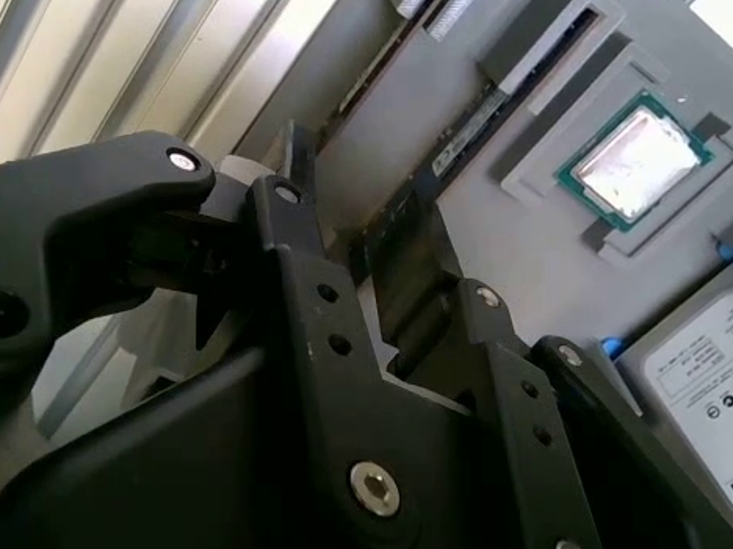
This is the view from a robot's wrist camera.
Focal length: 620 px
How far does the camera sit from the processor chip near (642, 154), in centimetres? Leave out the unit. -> 19.3
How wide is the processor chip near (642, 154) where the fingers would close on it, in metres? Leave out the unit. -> 0.036
